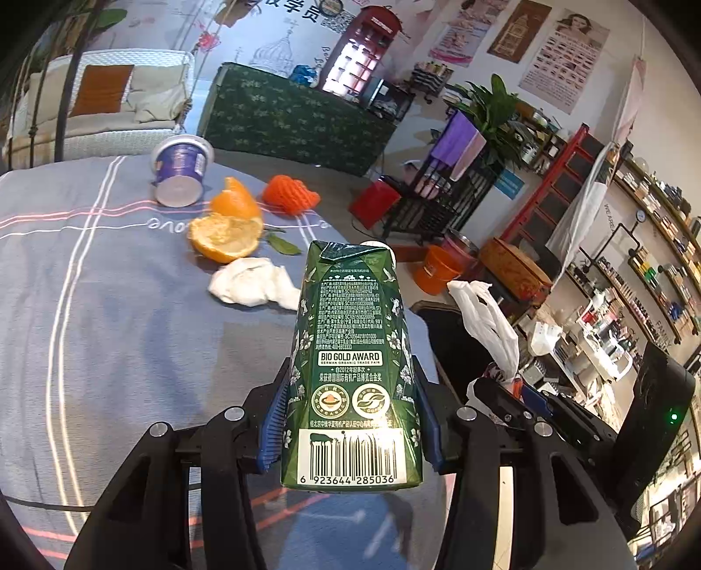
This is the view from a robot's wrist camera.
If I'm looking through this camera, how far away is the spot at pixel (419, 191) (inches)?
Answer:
I'd estimate 60.4 inches.
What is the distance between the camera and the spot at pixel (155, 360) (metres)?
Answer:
I'd say 0.146 metres.
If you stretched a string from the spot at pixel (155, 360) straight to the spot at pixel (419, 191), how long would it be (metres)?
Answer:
About 1.642 metres, straight-line.
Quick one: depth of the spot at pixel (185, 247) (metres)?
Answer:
The spot at pixel (185, 247) sits about 0.243 metres away.
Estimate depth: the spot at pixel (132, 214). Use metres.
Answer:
0.229 metres, roughly.
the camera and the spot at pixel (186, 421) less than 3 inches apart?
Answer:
no
